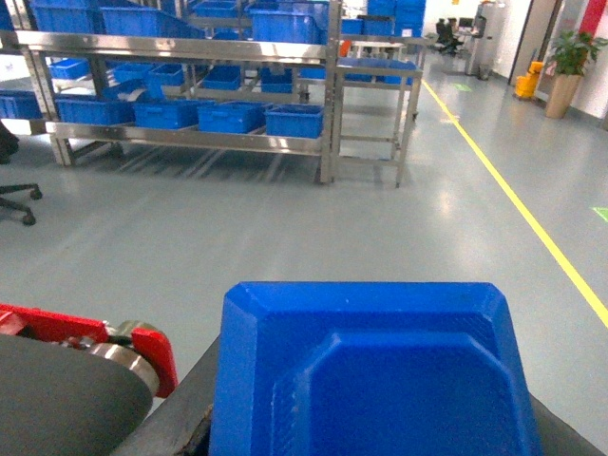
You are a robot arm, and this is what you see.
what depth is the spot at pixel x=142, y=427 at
6.8 cm.
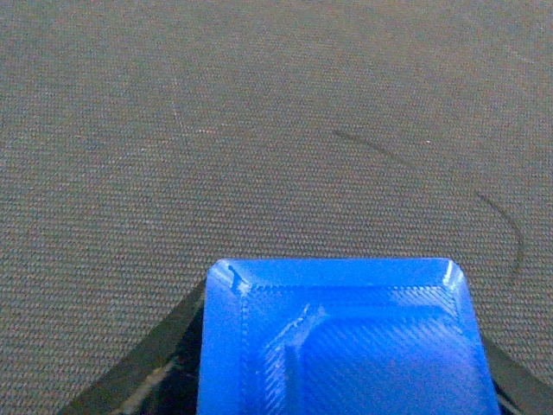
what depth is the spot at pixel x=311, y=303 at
6.1 cm.
